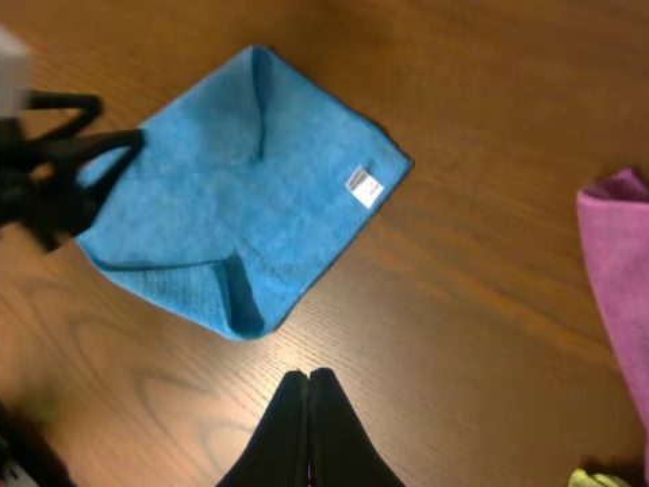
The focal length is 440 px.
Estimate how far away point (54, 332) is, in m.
0.525
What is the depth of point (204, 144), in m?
0.425
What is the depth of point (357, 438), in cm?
6.3
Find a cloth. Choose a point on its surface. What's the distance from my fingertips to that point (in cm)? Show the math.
Where the fingertips would meet: pixel (301, 402), depth ≈ 9.5 cm
Cloth: pixel (233, 215), depth ≈ 42.0 cm
Ahead = object depth - fingertip depth = 42.0 - 9.5 = 32.5 cm
Right of the fingertips ≈ -6.6 cm
Down from the fingertips ≈ -6.0 cm
Distance = √(ahead² + right² + down²) = √(32.5² + (-6.6)² + (-6.0)²) = 33.7 cm
